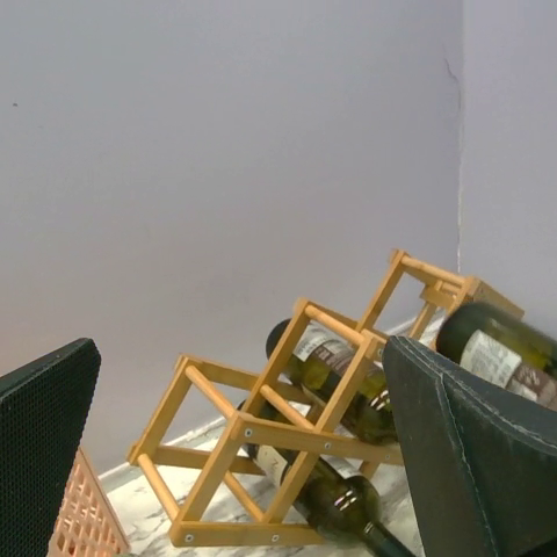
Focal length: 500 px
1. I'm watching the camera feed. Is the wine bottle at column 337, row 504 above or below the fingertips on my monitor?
below
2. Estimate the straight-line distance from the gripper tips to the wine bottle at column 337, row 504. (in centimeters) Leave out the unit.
40.0
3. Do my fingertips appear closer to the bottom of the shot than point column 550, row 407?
no
